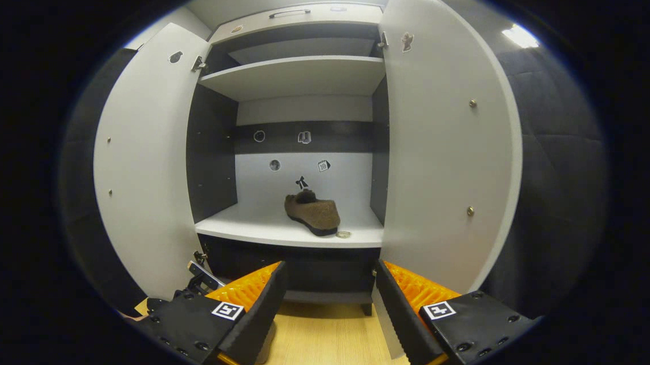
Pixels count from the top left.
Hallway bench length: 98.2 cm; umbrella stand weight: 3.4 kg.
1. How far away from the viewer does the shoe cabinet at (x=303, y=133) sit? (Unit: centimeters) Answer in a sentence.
The depth of the shoe cabinet at (x=303, y=133) is 60 centimeters.
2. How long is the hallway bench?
98.2 cm
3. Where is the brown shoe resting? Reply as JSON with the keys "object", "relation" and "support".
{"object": "brown shoe", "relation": "on", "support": "white cabinet shelf"}
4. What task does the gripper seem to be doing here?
It seems to be putting a shoe into an open cabinet or taking it out.
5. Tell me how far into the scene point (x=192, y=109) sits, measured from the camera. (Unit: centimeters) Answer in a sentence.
From the lens, point (x=192, y=109) is about 33 centimeters away.
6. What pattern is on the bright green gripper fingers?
The fingers are orange and black, not green.
